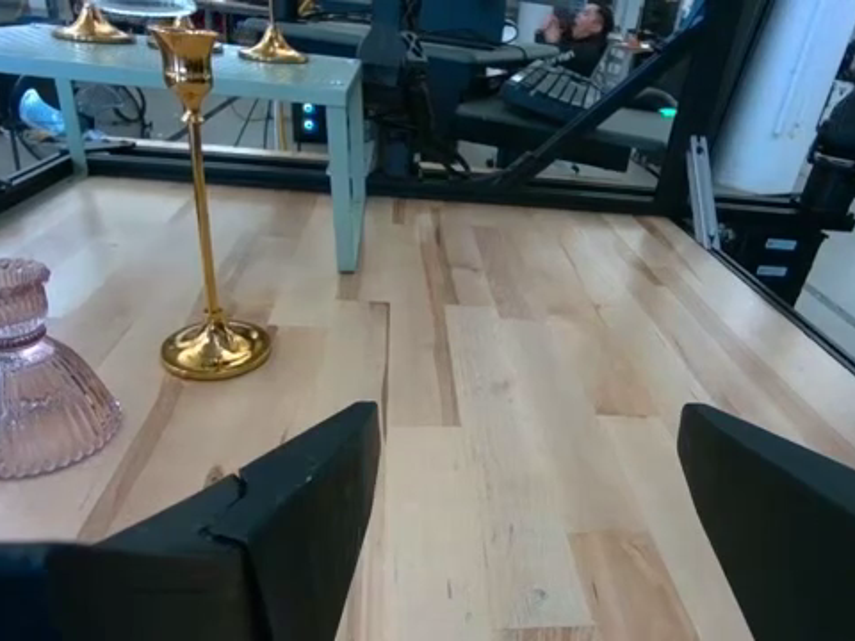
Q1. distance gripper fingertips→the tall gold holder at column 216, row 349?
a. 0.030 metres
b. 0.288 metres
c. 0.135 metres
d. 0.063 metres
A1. b

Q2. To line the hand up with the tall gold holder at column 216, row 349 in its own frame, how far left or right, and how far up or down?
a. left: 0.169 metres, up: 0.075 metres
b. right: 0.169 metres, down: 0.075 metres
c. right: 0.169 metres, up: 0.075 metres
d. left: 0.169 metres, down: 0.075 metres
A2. d

